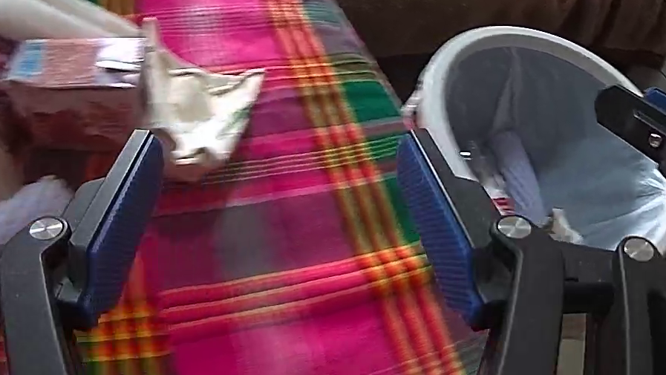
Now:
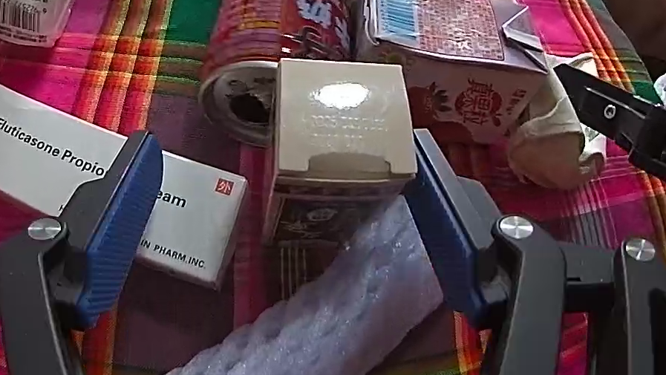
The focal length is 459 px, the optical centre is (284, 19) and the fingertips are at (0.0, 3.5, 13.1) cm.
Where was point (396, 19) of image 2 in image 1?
[27, 65]
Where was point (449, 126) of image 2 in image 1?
[98, 138]
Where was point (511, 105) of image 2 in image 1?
[124, 116]
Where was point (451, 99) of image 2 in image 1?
[86, 117]
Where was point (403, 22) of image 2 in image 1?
[31, 67]
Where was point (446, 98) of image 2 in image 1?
[83, 116]
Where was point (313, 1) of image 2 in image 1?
out of view
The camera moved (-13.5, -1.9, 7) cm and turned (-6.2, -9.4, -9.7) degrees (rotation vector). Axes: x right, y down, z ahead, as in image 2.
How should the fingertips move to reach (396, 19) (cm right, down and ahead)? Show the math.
In image 1: (27, 65)
Lens distortion: too large to triangulate
Estimated depth ≈ 15.3 cm
Right of the camera = (x − centre x) × depth ÷ focal length = (396 − 284) × 15.3 ÷ 459 = 3.7 cm
Down from the camera = (y − centre y) × depth ÷ focal length = (19 − 19) × 15.3 ÷ 459 = 0.0 cm
From the fingertips = (right, down, depth) − fingertips = (3.7, 0.0, 15.3) − (0.0, 3.5, 13.1) = (3.7, -3.5, 2.2) cm
Would closing now pinch that exact spot? no
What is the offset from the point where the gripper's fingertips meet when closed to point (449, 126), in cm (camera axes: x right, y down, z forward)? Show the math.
In image 1: (98, 138)
Lens distortion: too large to triangulate
Estimated depth ≈ 17.1 cm
Right of the camera ≈ 6.6 cm
Down from the camera ≈ 4.3 cm
From the fingertips = (right, down, depth) − fingertips = (6.6, 4.3, 17.1) − (0.0, 3.5, 13.1) = (6.6, 0.8, 4.0) cm
Would closing now pinch that exact spot? no
